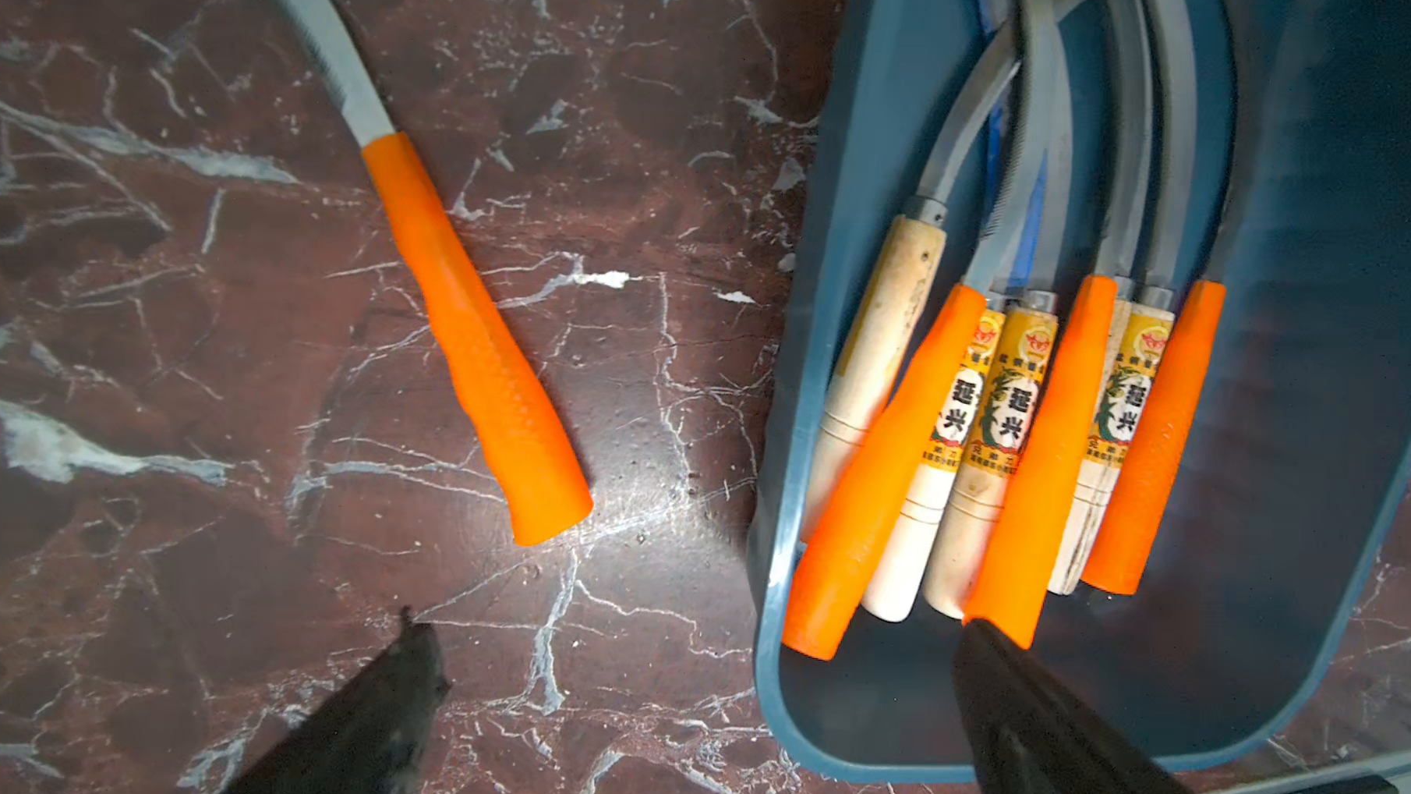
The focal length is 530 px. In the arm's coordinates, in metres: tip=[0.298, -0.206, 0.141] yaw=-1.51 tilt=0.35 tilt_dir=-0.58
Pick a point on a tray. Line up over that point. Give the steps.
Tray: pixel (869, 124)
Spot straight below the gripper: (634, 415)
Offset right in the image ~ 0.056 m
Offset up in the image ~ 0.095 m
Image right, in the arm's axes = (cos(yaw), sin(yaw)) = (cos(-1.51), sin(-1.51)) = (0.061, -0.998)
Image up, in the arm's axes = (-sin(yaw), cos(yaw)) = (0.998, 0.061)
Move = offset right * image right + offset up * image up = 0.056 * (0.061, -0.998) + 0.095 * (0.998, 0.061) = (0.098, -0.050) m
New position = tip + move = (0.298, -0.206) + (0.098, -0.050) = (0.396, -0.256) m
Length of the move = sqrt(0.098**2 + (-0.050)**2) = 0.110 m
Lined up before moving (within 0.02 m)? 0.110 >= 0.02, so no
